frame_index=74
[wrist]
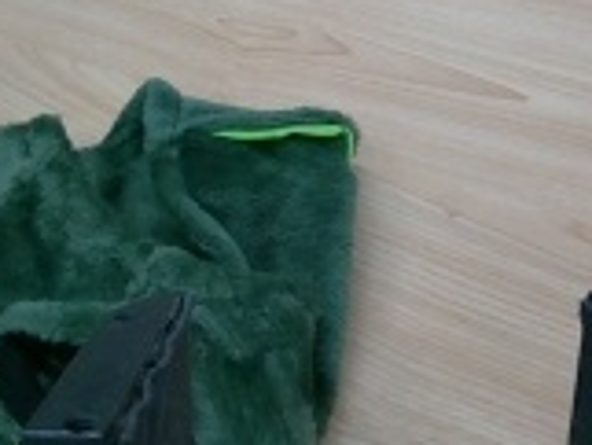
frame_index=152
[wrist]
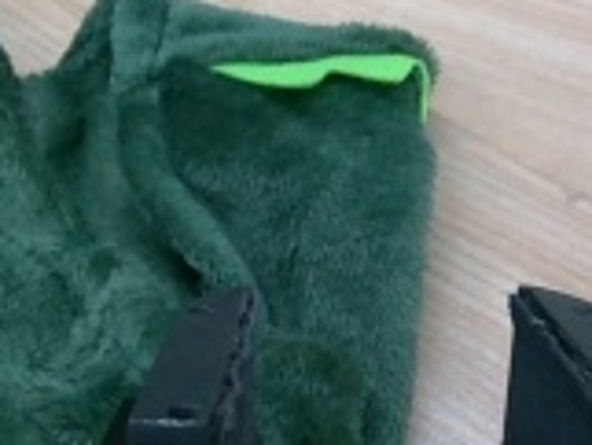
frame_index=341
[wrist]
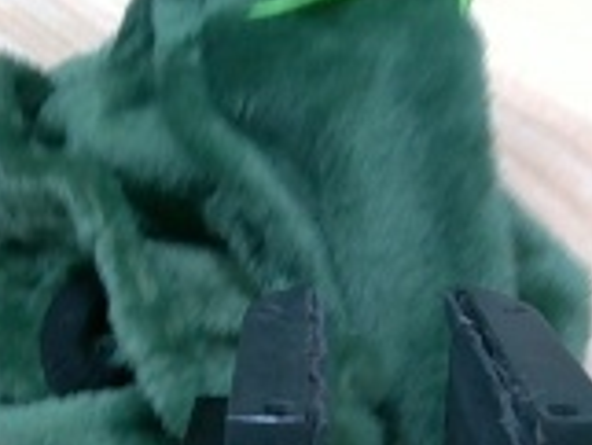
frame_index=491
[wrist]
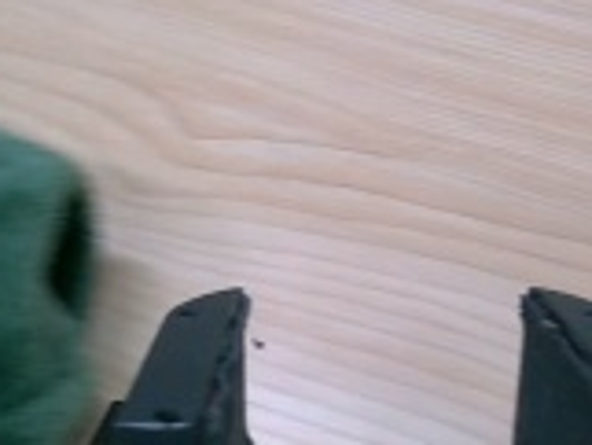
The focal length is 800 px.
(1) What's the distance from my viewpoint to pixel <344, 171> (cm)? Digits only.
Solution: 21.8
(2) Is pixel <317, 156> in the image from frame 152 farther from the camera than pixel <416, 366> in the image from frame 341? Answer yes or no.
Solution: Yes
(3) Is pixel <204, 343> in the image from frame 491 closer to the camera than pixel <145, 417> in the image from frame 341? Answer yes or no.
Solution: Yes
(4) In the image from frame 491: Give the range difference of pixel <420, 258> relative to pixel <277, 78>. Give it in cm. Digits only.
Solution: -5.5
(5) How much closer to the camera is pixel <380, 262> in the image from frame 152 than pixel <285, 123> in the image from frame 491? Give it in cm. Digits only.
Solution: 9.7
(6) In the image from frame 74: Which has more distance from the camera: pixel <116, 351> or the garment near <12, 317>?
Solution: garment near <12, 317>
